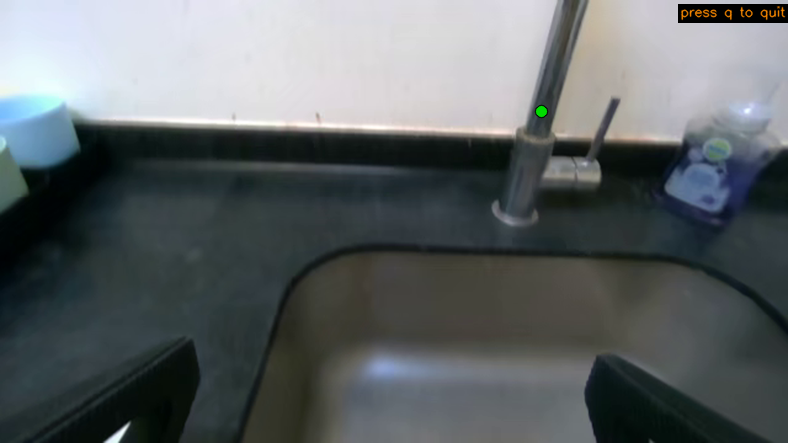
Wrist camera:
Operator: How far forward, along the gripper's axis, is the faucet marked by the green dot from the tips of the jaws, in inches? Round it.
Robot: In the gripper's forward direction, the gap from the tips to the faucet marked by the green dot measures 12 inches.
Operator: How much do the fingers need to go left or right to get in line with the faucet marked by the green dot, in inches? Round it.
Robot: The left-right offset of the faucet marked by the green dot with respect to the end effector is 5 inches to the right.
